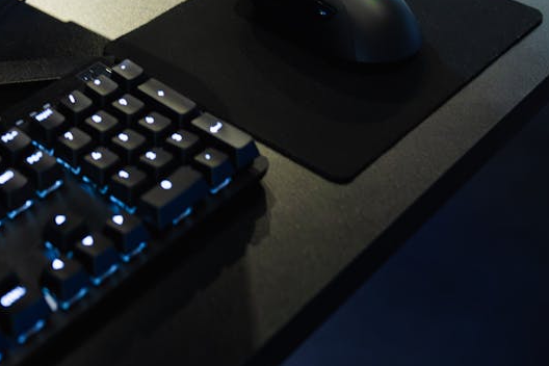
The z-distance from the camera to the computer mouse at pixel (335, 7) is 82.8 cm.
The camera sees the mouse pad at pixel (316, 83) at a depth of 81.9 cm.
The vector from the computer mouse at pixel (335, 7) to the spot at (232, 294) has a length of 18.5 cm.
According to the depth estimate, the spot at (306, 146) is 77.8 cm from the camera.
